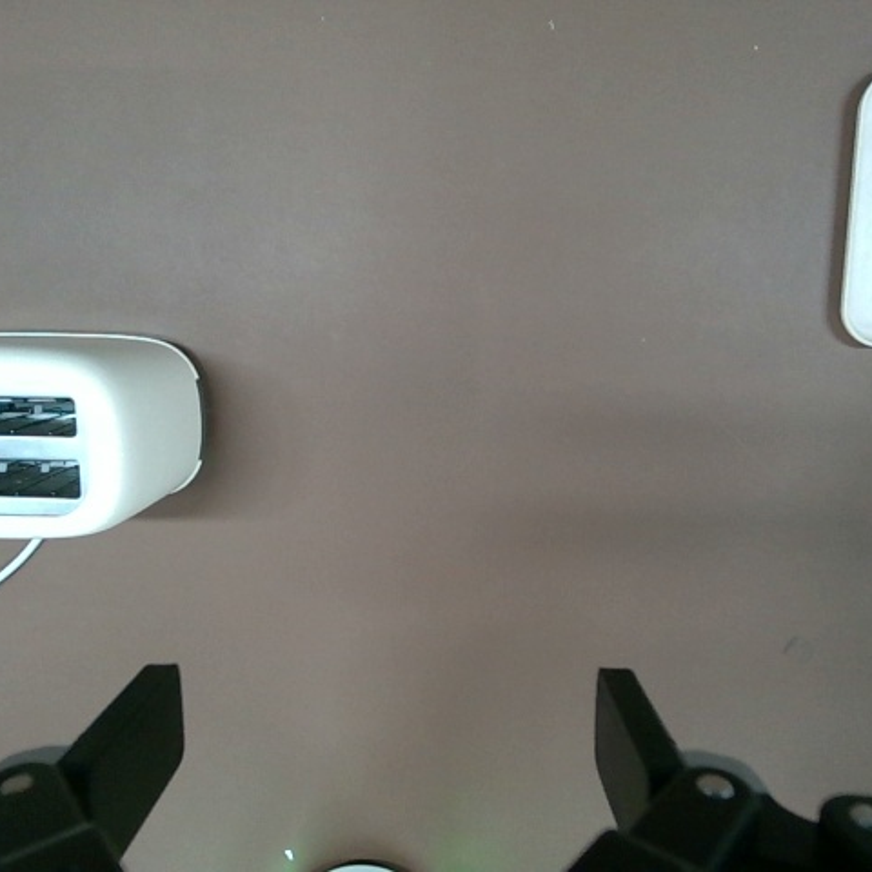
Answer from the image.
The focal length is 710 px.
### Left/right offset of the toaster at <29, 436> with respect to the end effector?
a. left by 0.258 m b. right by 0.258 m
a. left by 0.258 m

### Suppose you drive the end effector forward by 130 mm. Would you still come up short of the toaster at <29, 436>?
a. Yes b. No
a. Yes

